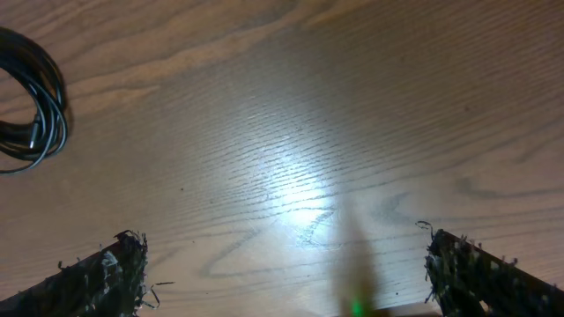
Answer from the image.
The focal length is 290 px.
depth to the spot at pixel (190, 282): 0.369 meters
deeper object, the spot at pixel (370, 295) vs the spot at pixel (70, 64): the spot at pixel (370, 295)
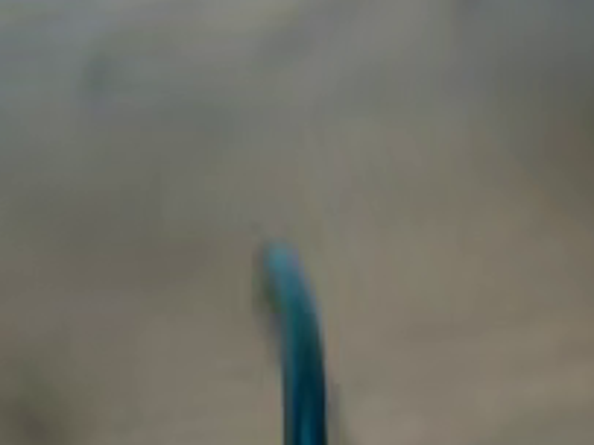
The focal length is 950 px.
depth to the spot at pixel (358, 45): 0.568 meters
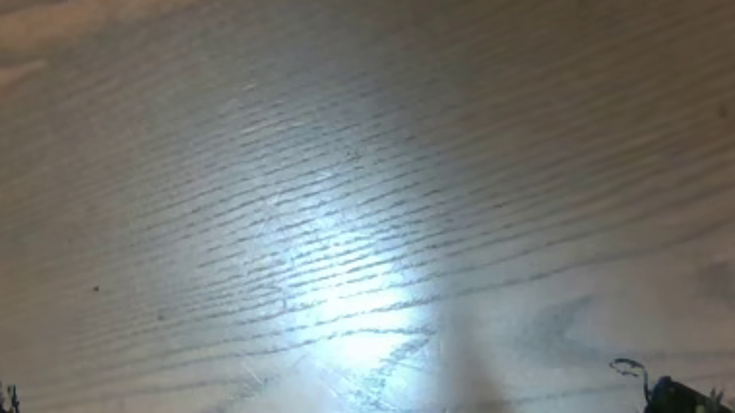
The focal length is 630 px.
depth to the spot at pixel (239, 382): 0.320 meters
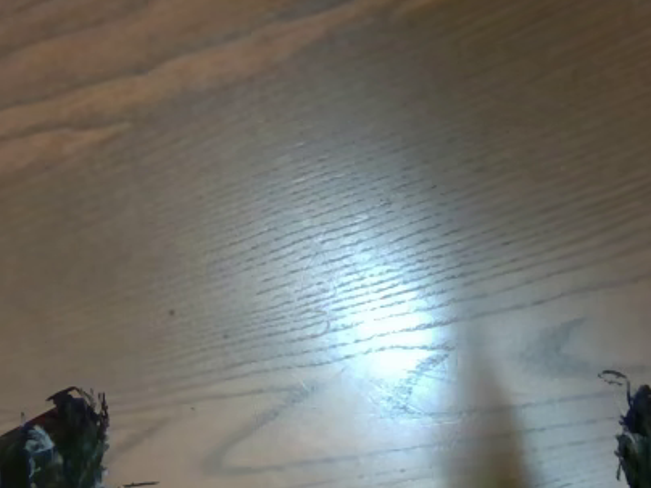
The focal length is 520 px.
depth to the spot at pixel (91, 68): 0.260 meters
